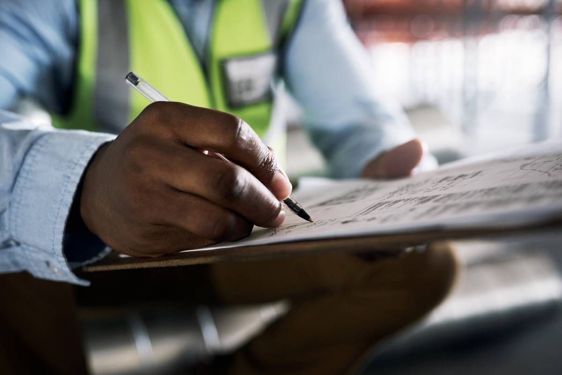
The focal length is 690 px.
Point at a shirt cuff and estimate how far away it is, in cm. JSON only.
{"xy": [50, 200], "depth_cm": 41.2}
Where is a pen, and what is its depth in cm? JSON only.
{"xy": [158, 96], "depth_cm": 41.6}
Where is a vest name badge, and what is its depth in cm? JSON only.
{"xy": [249, 78], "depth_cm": 77.4}
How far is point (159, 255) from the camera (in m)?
0.390
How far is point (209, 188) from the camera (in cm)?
35.1
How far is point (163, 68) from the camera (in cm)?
71.9
